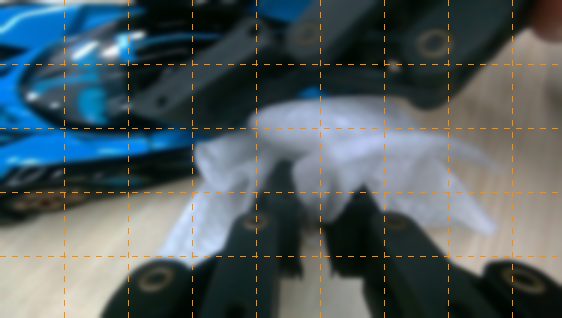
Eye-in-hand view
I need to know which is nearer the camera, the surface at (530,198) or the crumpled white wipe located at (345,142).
the crumpled white wipe located at (345,142)
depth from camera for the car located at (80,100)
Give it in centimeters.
8.6 centimeters
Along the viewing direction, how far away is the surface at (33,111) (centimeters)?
8.3 centimeters
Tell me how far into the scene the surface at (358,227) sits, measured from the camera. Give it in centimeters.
6.9 centimeters
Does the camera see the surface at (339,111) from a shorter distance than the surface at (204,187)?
yes
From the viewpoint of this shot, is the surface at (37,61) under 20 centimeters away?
yes
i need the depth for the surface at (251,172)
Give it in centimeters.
8.1 centimeters
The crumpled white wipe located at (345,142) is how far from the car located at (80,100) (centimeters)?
7.9 centimeters
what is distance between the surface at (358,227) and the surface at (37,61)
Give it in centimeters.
10.8 centimeters
